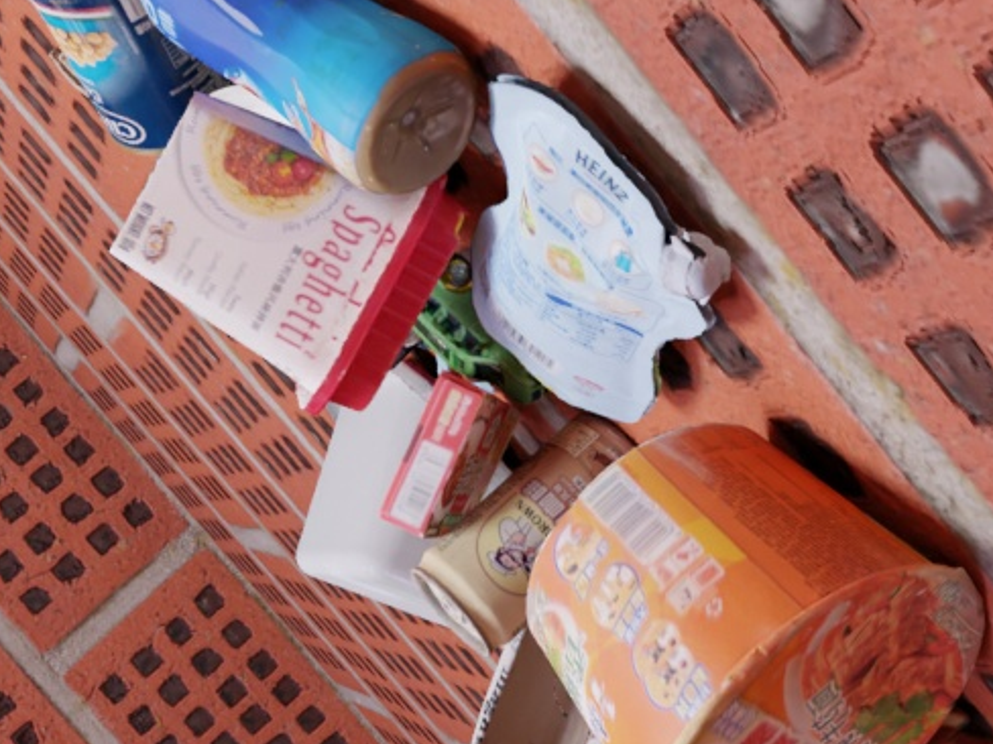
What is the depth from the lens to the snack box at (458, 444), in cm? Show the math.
Edges: (484, 385), (419, 536)
True span across the line of sight ~ 8.1 cm
Span in pixels = sqrt((484 - 419)**2 + (536 - 385)**2) = 164 px
Focal length ~ 1870 px
Distance = focal length * true span / span in pixels = 1870 * 8.1 / 164 = 92.4 cm
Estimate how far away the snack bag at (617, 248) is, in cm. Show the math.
Edges: (487, 94), (716, 317)
True span across the line of sight ~ 12.2 cm
Span in pixels = sqrt((716 - 487)**2 + (317 - 94)**2) = 320 px
Distance = focal length * true span / span in pixels = 1870 * 12.2 / 320 = 71.3 cm
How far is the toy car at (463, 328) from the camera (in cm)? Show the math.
Edges: (450, 258), (534, 401)
True span across the line of sight ~ 8.0 cm
Span in pixels = sqrt((534 - 450)**2 + (401 - 258)**2) = 166 px
Distance = focal length * true span / span in pixels = 1870 * 8.0 / 166 = 90.1 cm
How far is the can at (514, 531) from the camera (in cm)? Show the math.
Edges: (617, 426), (445, 622)
True span across the line of sight ~ 12.4 cm
Span in pixels = sqrt((617 - 445)**2 + (622 - 426)**2) = 261 px
Distance = focal length * true span / span in pixels = 1870 * 12.4 / 261 = 88.8 cm
